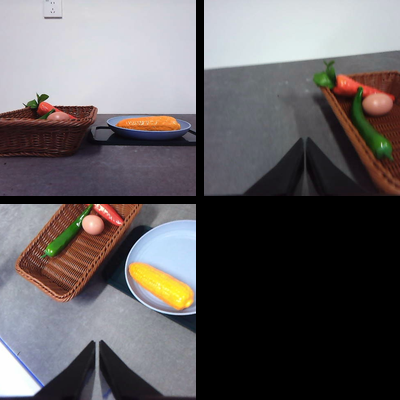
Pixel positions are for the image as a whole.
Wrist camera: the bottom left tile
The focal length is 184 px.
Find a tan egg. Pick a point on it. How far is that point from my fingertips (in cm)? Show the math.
Where the fingertips would meet: pixel (97, 345), depth ≈ 12.3 cm
Tan egg: pixel (93, 225), depth ≈ 43.1 cm
Ahead = object depth - fingertip depth = 43.1 - 12.3 = 30.8 cm
Right of the fingertips ≈ -0.8 cm
Down from the fingertips ≈ -20.8 cm
Distance = √(ahead² + right² + down²) = √(30.8² + (-0.8)² + (-20.8)²) = 37.2 cm
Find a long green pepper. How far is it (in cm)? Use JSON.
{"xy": [65, 237], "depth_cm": 45.8}
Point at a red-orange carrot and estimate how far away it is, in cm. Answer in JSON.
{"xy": [108, 213], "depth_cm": 44.0}
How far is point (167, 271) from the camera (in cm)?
37.3
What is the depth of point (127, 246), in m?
0.429
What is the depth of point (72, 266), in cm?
44.7
